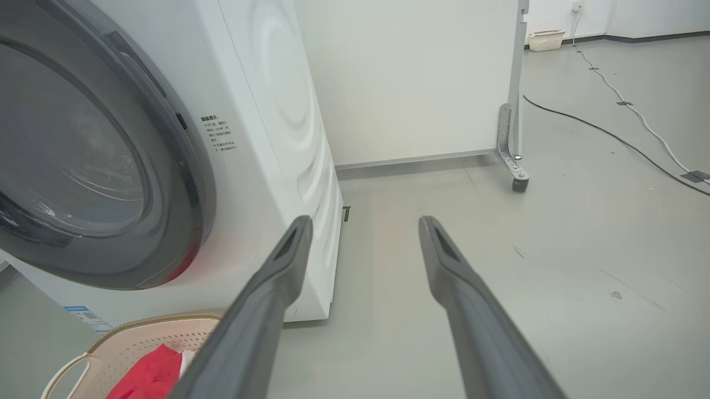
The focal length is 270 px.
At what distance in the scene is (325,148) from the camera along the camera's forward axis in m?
0.720

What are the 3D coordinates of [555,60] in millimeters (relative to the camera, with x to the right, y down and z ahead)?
(1506, -1038, 1988)

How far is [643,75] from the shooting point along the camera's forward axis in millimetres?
1464

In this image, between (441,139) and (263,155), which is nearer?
(263,155)

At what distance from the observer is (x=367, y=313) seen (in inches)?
22.69

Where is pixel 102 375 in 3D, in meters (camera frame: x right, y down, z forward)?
(-0.434, 0.304, 0.447)

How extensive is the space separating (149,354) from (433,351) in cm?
50.5

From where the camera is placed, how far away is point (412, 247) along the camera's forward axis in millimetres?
709

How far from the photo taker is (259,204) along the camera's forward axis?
38.4 centimetres

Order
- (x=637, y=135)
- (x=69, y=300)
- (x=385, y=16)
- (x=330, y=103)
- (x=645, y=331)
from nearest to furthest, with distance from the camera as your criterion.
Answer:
(x=645, y=331)
(x=69, y=300)
(x=385, y=16)
(x=330, y=103)
(x=637, y=135)

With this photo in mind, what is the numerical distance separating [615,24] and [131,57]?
3.509 meters

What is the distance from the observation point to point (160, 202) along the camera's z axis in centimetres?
35.8

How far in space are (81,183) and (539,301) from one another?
33.33 inches

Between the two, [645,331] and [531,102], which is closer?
[645,331]

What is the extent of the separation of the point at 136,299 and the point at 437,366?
580 millimetres

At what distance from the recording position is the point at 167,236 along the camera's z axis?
14.97 inches

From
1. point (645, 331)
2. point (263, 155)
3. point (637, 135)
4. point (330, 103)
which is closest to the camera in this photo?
point (263, 155)

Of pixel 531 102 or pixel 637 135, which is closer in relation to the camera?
pixel 637 135

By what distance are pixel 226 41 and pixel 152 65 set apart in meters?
0.080

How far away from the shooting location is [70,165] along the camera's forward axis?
1.334ft

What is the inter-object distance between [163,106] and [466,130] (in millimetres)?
847

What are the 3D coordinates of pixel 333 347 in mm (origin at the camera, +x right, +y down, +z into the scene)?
(-41, 288, 528)

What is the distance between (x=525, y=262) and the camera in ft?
2.021
